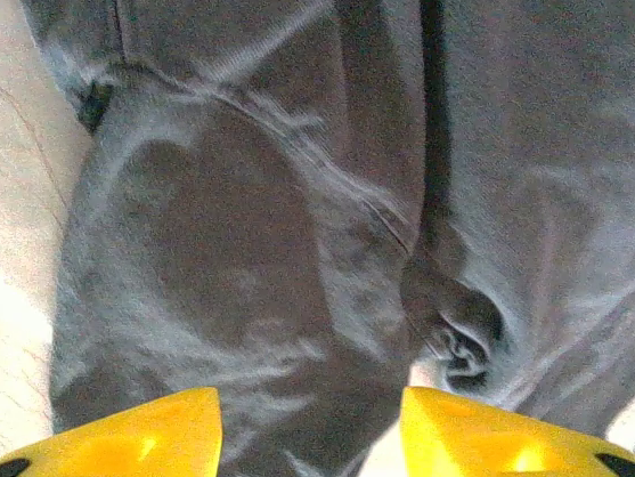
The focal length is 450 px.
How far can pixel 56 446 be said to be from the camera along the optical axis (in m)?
0.065

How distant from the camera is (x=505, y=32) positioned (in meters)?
0.157

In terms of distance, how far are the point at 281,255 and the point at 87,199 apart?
0.211 feet

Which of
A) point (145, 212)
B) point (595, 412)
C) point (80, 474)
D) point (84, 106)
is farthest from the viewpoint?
point (595, 412)

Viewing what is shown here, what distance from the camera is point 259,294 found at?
164 millimetres

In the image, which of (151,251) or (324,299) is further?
(324,299)

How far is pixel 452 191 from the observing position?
177mm

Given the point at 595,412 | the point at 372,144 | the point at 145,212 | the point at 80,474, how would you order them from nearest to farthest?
1. the point at 80,474
2. the point at 145,212
3. the point at 372,144
4. the point at 595,412

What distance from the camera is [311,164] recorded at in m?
0.151

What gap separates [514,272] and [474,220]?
0.032 m

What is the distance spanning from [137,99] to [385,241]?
0.100 meters

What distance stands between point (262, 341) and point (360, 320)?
0.132 ft

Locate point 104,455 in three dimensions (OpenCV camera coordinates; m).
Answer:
(-0.034, 0.035, 0.070)

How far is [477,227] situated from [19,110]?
0.523ft

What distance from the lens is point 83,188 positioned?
12.4 cm

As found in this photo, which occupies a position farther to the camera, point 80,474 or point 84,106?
point 84,106

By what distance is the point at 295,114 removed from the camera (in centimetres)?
13.9

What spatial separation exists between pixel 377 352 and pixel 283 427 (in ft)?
0.194

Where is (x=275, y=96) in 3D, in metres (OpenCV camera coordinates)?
(-0.013, -0.042, 0.134)

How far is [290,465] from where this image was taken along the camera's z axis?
207 mm

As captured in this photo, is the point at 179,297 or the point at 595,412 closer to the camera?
the point at 179,297

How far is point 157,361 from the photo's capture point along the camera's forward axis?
16.2cm

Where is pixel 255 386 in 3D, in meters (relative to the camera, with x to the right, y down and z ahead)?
(-0.026, 0.063, 0.191)
